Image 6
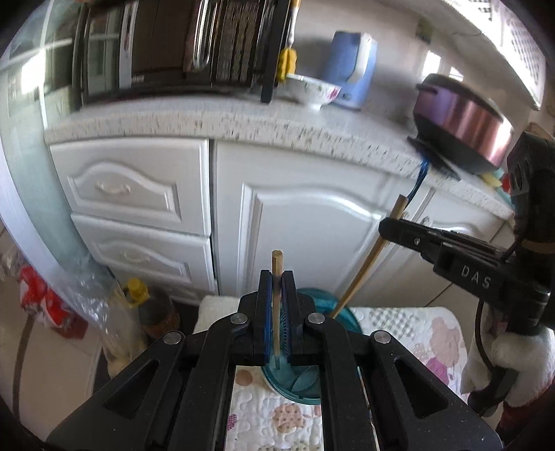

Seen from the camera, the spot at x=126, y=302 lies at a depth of 43.9 centimeters.
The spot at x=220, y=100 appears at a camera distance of 34.6 centimeters.
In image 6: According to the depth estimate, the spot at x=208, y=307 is 33.4 centimeters from the camera.
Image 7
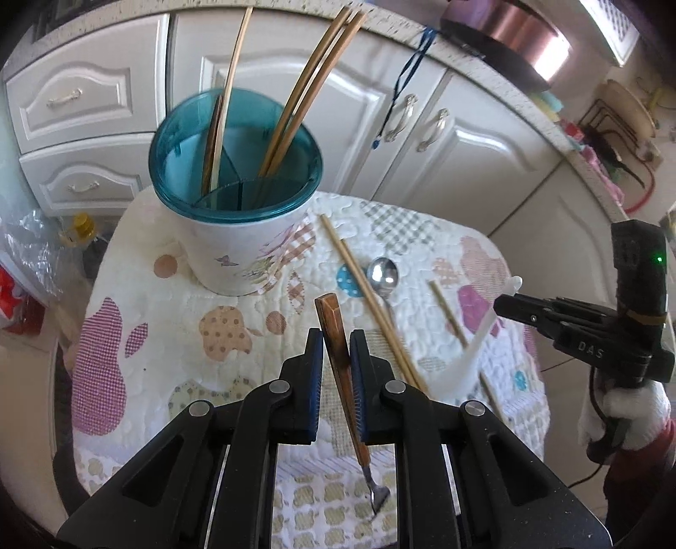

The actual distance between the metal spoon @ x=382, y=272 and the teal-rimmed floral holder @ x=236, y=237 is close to 17.3 centimeters.
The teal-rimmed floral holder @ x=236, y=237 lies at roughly 14.3 centimeters from the camera.
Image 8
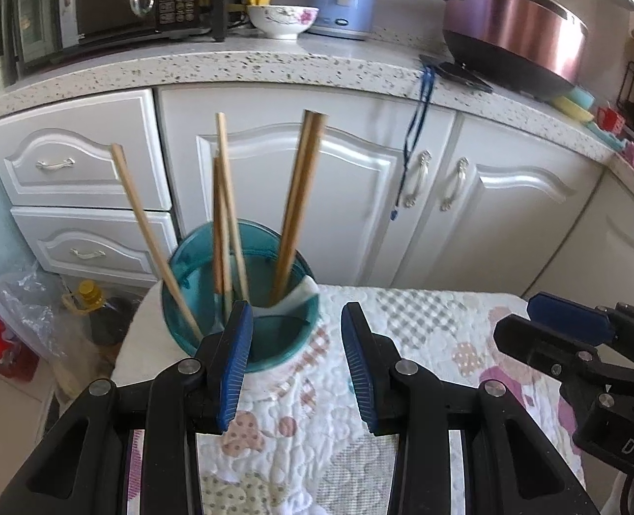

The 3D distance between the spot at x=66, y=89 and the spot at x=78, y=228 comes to 29.6 centimeters.
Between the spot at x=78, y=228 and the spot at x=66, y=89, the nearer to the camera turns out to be the spot at x=66, y=89.
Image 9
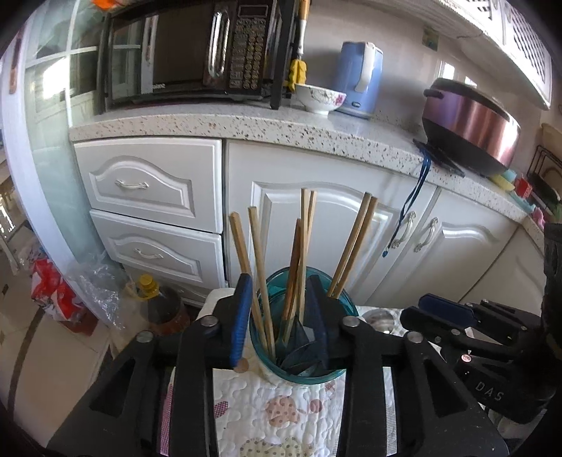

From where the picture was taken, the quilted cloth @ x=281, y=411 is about 21.7 centimeters away.
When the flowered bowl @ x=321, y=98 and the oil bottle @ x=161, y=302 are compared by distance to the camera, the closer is the flowered bowl.
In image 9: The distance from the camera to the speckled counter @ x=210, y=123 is 33.0 centimeters.
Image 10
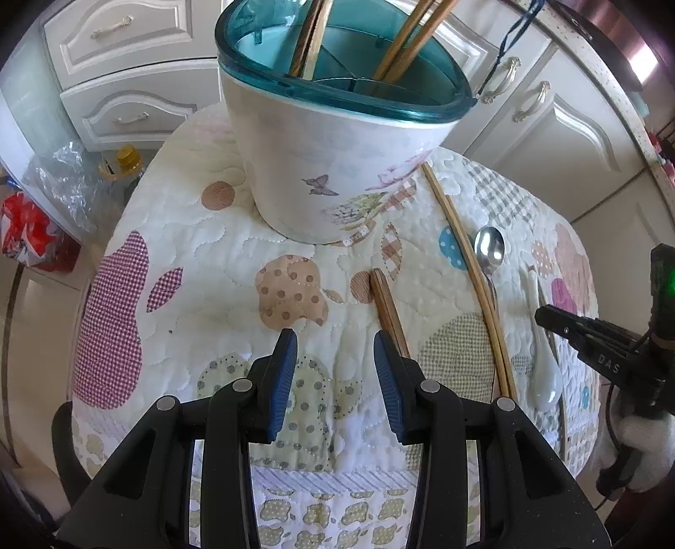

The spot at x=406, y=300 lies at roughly 17.6 centimeters from the camera.
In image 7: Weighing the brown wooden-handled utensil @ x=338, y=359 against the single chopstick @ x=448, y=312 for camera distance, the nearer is the brown wooden-handled utensil.
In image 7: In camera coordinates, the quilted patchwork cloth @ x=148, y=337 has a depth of 18.1 centimeters.
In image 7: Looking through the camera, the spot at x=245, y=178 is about 20.7 centimeters away.
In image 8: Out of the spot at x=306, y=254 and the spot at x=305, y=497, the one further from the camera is the spot at x=306, y=254.
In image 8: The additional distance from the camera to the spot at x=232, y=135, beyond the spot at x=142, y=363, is 12.1 centimeters.
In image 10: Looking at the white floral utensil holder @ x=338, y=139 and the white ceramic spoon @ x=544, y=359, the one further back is the white ceramic spoon.
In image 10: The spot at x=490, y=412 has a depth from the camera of 6.7 centimeters.
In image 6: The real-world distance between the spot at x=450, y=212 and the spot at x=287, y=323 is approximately 53.9 centimeters.
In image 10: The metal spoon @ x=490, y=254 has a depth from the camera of 19.3 centimeters.
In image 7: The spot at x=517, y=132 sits 40.2 centimeters from the camera.
